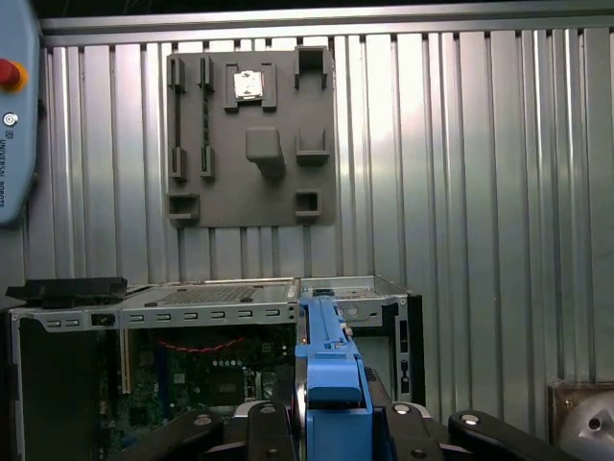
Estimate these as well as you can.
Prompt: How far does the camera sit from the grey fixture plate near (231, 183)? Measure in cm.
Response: 46.9 centimetres

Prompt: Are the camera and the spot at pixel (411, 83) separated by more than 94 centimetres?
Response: Nope

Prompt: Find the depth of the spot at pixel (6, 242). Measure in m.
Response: 0.475 metres

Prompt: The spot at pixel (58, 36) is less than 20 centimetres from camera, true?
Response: Nope

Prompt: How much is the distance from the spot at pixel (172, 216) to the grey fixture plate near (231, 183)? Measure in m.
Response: 0.082 metres

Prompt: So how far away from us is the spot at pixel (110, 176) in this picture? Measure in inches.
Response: 18.8 inches

